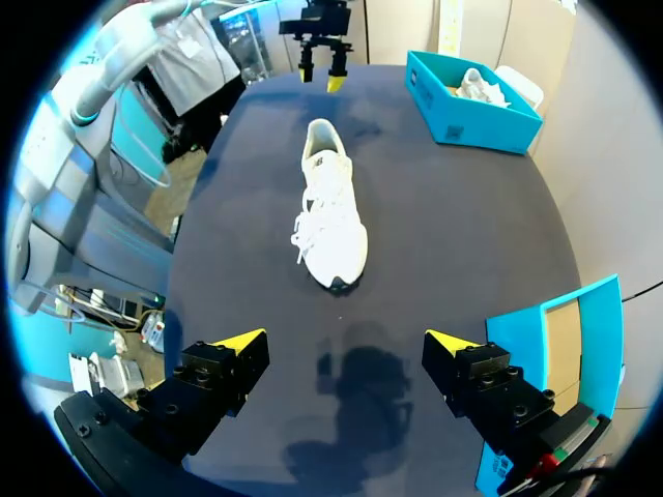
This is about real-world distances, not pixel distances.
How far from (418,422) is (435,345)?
10.69 inches

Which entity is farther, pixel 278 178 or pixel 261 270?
pixel 278 178

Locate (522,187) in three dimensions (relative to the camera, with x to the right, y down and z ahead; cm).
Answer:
(43.5, -16.5, 39.0)

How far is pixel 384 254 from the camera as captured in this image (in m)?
0.361

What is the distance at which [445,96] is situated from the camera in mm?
333

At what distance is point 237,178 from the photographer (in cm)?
45.9

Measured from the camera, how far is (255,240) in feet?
1.282

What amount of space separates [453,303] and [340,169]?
280 millimetres

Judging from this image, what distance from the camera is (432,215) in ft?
1.244

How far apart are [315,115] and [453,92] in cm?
50.0

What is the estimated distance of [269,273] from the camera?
36.5 centimetres

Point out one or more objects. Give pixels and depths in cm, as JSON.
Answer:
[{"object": "sneaker", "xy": [332, 212], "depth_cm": 29.8}]

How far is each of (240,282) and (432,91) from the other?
1.959 ft

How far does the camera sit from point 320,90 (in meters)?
0.585

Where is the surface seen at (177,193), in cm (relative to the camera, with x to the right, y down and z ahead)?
(-160.7, -58.7, 156.0)

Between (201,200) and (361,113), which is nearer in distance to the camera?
(201,200)

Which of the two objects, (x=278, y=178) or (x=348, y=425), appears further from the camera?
(x=278, y=178)

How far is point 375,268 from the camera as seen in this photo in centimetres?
35.3
